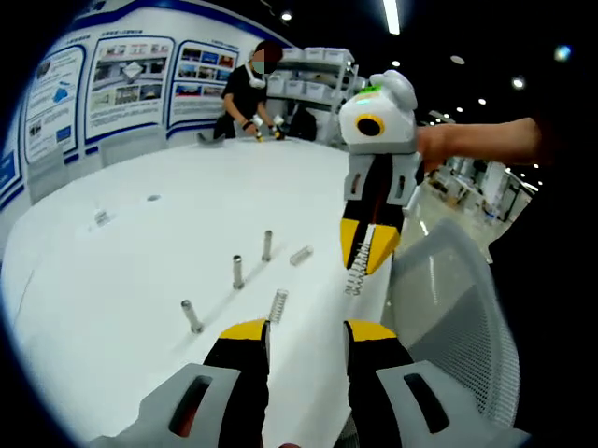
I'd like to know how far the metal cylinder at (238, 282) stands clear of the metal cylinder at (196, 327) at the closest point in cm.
7.9
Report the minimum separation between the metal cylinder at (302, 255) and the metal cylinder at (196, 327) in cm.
18.5
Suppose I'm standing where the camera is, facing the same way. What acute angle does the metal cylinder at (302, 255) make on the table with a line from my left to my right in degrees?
50
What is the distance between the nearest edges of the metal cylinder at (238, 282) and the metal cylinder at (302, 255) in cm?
9.6
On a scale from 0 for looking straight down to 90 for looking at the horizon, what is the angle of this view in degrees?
59
